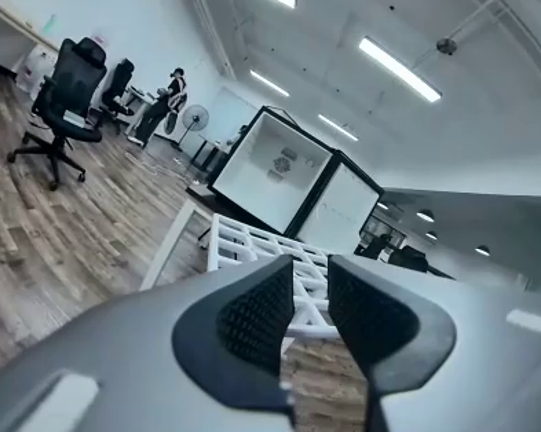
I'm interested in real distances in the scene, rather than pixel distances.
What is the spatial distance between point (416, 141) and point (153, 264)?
506.1 cm

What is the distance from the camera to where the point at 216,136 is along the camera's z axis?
5.112m

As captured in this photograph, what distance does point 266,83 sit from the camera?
4.828 m

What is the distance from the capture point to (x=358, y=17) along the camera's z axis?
1.886 metres

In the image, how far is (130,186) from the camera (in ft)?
6.995

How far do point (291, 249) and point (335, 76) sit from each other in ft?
15.766

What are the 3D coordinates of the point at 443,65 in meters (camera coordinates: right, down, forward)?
(2.418, -1.999, 1.740)

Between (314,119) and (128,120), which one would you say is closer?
(128,120)

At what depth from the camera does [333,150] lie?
842 millimetres

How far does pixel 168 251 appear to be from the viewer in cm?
94.9

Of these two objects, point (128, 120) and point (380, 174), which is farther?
point (380, 174)

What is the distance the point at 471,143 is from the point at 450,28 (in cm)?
191.2

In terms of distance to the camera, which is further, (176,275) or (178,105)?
(178,105)

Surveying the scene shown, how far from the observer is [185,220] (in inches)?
36.01

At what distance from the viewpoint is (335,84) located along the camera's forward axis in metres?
3.960

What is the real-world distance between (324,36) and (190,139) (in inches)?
163.98

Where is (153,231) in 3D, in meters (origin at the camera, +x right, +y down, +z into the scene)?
(-1.015, 0.172, 1.796)
